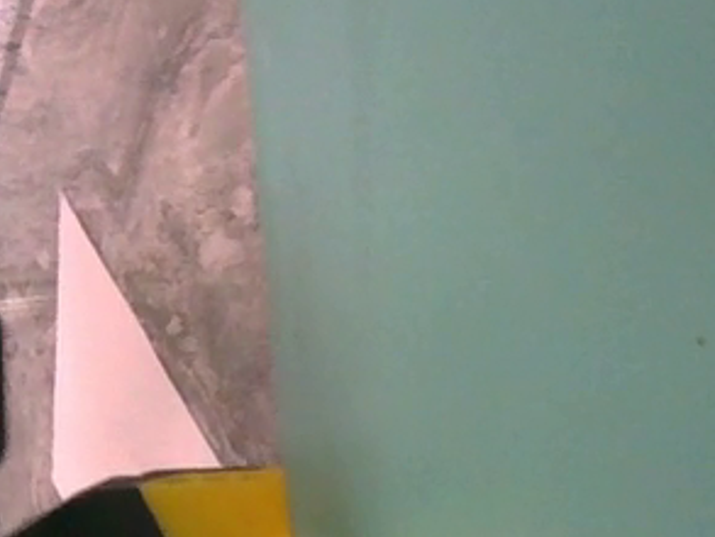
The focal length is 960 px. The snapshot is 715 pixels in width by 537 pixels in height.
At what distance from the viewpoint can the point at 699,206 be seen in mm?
101

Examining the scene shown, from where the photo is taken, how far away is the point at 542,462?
13.4 centimetres

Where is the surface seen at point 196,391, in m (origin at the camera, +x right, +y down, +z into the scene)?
(-0.064, 0.050, 0.395)

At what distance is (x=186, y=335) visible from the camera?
1.302 ft

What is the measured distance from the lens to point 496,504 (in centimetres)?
14.8

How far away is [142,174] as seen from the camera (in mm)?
422

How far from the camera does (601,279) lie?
0.389ft

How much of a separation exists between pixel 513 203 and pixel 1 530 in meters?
0.81

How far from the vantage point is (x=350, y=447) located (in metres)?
0.21

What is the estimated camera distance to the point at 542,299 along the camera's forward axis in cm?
13.2

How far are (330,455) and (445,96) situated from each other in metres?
0.10

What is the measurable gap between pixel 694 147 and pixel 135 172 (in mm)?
354

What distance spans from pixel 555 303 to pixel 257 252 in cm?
20.9

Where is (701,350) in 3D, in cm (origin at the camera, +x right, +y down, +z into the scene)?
(3.8, 0.9, 10.1)

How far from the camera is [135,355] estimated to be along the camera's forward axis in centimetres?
45.9

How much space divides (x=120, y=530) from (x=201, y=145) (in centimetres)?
14.2

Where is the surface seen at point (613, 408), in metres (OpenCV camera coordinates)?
(0.032, 0.018, 0.117)
